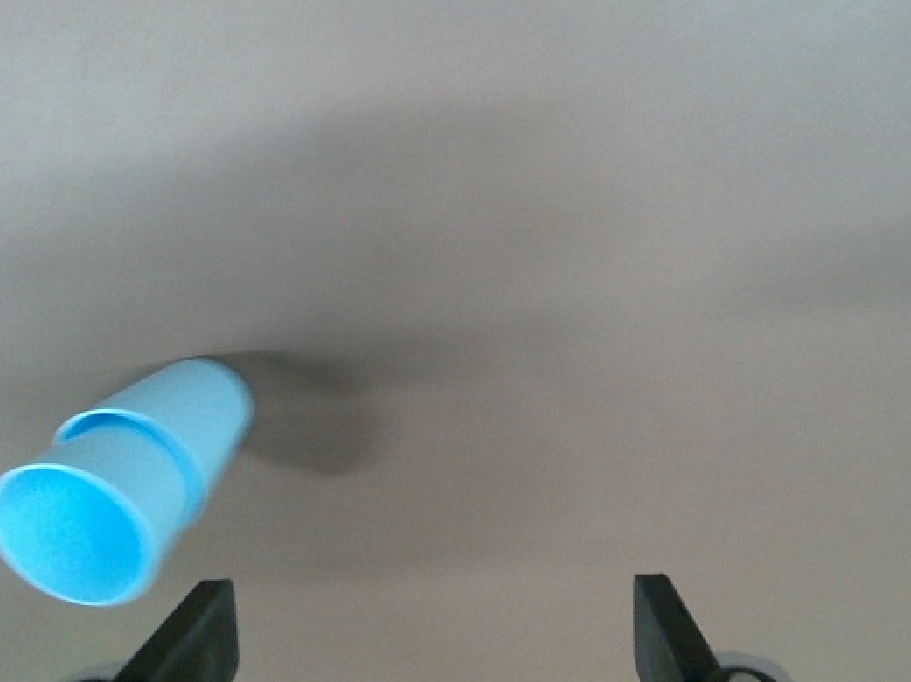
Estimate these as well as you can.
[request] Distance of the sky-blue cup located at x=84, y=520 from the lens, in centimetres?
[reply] The sky-blue cup located at x=84, y=520 sits about 29.3 cm away.
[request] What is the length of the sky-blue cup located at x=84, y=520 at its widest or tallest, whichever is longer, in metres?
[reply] That's around 0.144 m.
